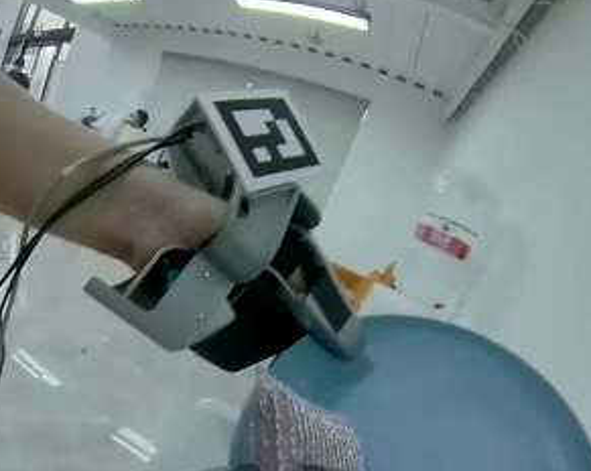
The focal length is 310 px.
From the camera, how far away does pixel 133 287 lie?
140mm

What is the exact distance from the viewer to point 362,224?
385.8 centimetres

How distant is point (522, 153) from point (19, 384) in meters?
2.301

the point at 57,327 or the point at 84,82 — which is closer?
the point at 57,327

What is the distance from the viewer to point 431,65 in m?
3.127

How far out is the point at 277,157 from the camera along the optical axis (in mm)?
172

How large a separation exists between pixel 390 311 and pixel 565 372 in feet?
1.988

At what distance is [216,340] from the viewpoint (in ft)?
0.623

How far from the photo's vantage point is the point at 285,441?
9.3 centimetres

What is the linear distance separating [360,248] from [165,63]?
4.217 meters

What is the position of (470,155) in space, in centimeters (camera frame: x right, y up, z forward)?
(123.3, 61.5, 208.6)

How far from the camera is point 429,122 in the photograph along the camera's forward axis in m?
3.734

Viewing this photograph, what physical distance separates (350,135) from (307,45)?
133.2cm

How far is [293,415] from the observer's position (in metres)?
0.099

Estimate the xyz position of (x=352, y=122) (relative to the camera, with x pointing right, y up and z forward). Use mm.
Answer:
(734, 1486, 4041)

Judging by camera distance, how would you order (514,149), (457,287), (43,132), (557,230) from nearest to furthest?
(43,132)
(557,230)
(457,287)
(514,149)

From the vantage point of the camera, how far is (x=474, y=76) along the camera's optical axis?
258.4 centimetres

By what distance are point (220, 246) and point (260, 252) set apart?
20mm

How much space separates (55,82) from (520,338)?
690.8 centimetres

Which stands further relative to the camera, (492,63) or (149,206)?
(492,63)

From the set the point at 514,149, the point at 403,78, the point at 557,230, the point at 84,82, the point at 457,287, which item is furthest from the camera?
the point at 84,82

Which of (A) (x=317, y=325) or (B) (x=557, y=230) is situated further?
(B) (x=557, y=230)

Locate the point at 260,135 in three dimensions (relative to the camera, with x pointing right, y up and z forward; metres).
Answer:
(-0.019, 0.056, 0.173)
